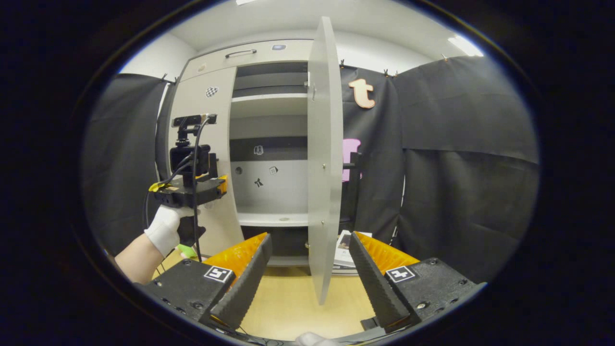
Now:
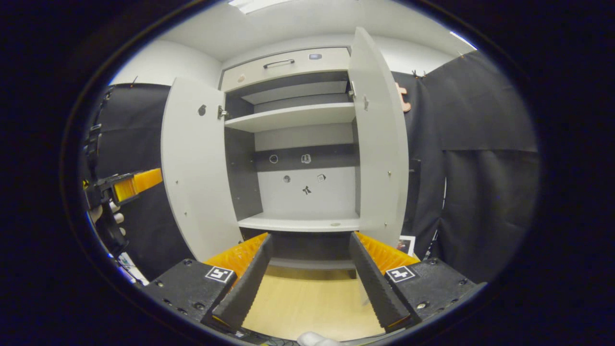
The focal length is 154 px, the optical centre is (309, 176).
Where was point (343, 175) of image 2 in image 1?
[295, 168]
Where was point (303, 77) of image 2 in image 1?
[262, 67]
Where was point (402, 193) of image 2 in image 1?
[336, 189]
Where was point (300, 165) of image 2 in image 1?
[253, 157]
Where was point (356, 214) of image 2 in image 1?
[305, 209]
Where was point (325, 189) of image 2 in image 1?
[276, 182]
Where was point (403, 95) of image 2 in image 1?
[369, 92]
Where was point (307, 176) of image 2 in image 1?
[259, 168]
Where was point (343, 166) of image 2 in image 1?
[296, 159]
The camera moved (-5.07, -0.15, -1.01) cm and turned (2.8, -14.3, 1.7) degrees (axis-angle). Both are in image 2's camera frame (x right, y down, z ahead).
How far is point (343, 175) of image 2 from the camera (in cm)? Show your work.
Same point in image 1: (295, 168)
Lens distortion: small
Corrected for the turn = (295, 168) rotated by (-2.8, 14.3, -1.7) degrees = (334, 175)
Disparity in x = 334 - 343 = -9 px, too small to triangulate
Depth by eye ≈ 73.0 cm
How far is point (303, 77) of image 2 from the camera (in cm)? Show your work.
Same point in image 1: (262, 67)
Lens distortion: too large to triangulate
Depth by eye ≈ 44.6 cm
